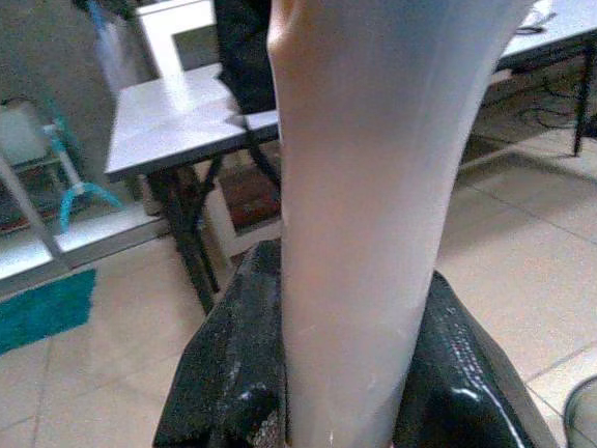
In this image, the depth of the spot at <302, 436> is roughly seven centimetres.
From the spot at <452, 339> to the spot at <302, 436> it is three centimetres.
The camera sees the spot at <391, 420> at a depth of seven centimetres.
A straight line from the spot at <262, 280> to the spot at <346, 362> would be two centimetres long.
The spot at <452, 339> appears at a camera distance of six centimetres.
The estimated depth of the spot at <201, 386> from the camera is six centimetres.
In this image, the depth of the spot at <346, 362> is roughly six centimetres.
